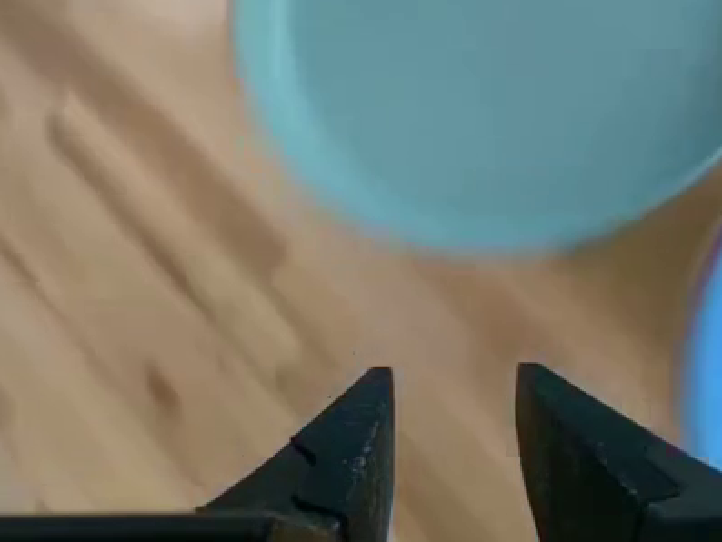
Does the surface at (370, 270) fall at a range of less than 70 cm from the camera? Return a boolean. true
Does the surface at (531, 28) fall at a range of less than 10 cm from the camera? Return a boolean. false
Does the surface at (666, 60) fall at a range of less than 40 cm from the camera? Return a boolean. true
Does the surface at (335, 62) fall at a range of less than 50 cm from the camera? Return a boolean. true
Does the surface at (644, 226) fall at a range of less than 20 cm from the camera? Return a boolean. false
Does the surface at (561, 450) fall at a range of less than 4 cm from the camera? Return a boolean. false
